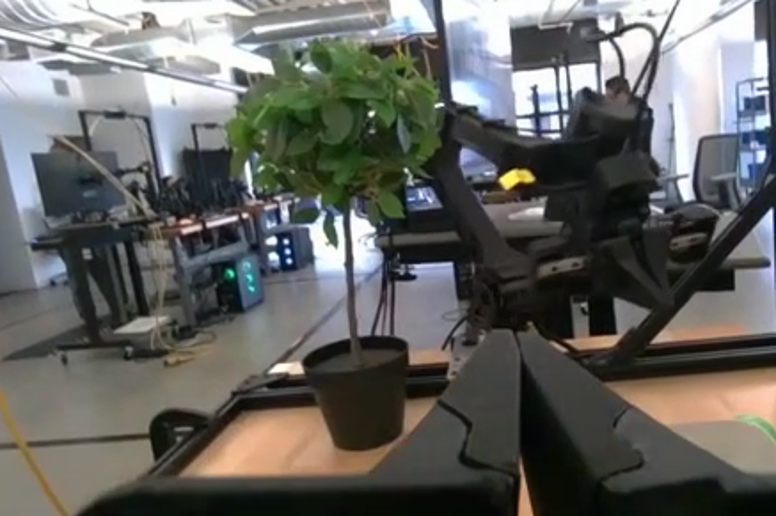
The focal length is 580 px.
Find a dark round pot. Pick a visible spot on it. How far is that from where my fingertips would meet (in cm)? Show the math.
Where the fingertips would meet: at (521, 363), depth ≈ 11.0 cm
Dark round pot: at (359, 390), depth ≈ 60.3 cm
Ahead = object depth − fingertip depth = 60.3 − 11.0 = 49.3 cm
Right of the fingertips ≈ -12.4 cm
Down from the fingertips ≈ 11.6 cm
Distance = √(ahead² + right² + down²) = √(49.3² + (-12.4)² + 11.6²) = 52.1 cm
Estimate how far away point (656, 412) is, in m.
0.634
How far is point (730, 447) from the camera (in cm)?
43.3
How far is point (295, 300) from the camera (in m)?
5.102
